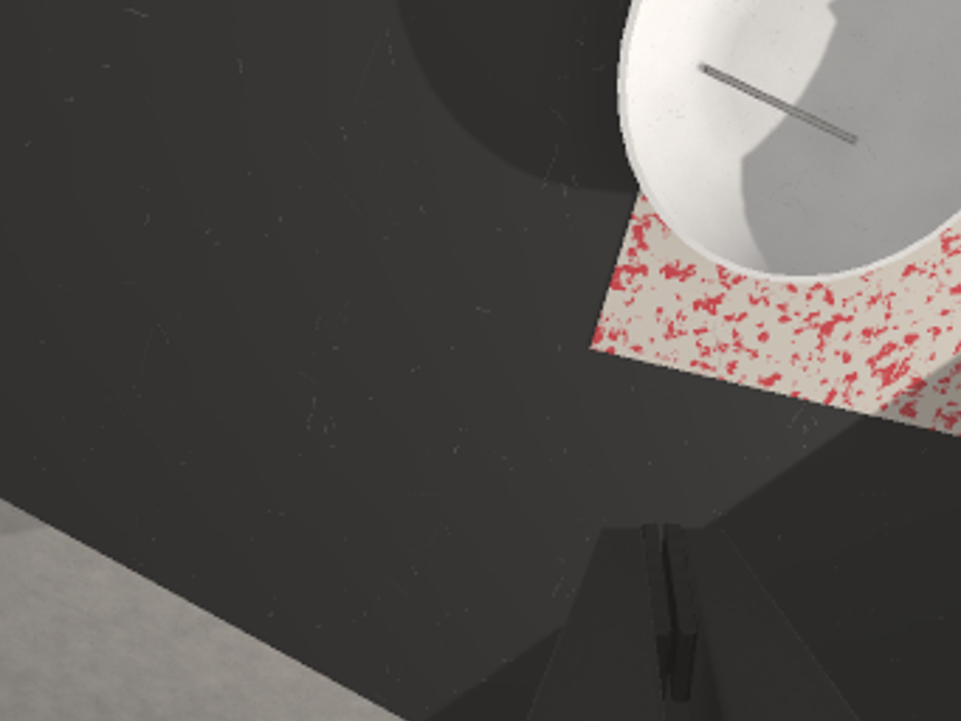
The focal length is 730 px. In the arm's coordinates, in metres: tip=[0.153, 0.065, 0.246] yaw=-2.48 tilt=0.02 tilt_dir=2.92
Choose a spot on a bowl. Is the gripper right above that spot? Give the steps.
Bowl: pixel (846, 38)
Where the gripper would land: (602, 141)
Offset right in the image ≈ 0.094 m
Offset up in the image ≈ 0.040 m
Image right, in the arm's axes = (cos(yaw), sin(yaw)) = (cos(-2.48), sin(-2.48)) = (-0.789, -0.614)
Image up, in the arm's axes = (-sin(yaw), cos(yaw)) = (0.614, -0.789)
Move = offset right × image right + offset up × image up = 0.094 × (-0.789, -0.614) + 0.040 × (0.614, -0.789) = (-0.050, -0.089) m
Target = tip + move = (0.153, 0.065) + (-0.050, -0.089) = (0.103, -0.024) m
Length of the move = √((-0.050)² + (-0.089)²) = 0.102 m
Lined up (within 0.02 m)? 0.102 ≥ 0.02, so no
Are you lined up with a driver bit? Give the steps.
Driver bit: pixel (779, 105)
Where the gripper would land: (602, 141)
Offset right in the image ≈ 0.070 m
Offset up in the image ≈ 0.015 m
Image right, in the arm's axes = (cos(yaw), sin(yaw)) = (cos(-2.48), sin(-2.48)) = (-0.789, -0.614)
Image up, in the arm's axes = (-sin(yaw), cos(yaw)) = (0.614, -0.789)
Move = offset right × image right + offset up × image up = 0.070 × (-0.789, -0.614) + 0.015 × (0.614, -0.789) = (-0.046, -0.055) m
Target = tip + move = (0.153, 0.065) + (-0.046, -0.055) = (0.107, 0.010) m
Length of the move = √((-0.046)² + (-0.055)²) = 0.072 m
Lined up (within 0.02 m)? 0.072 ≥ 0.02, so no
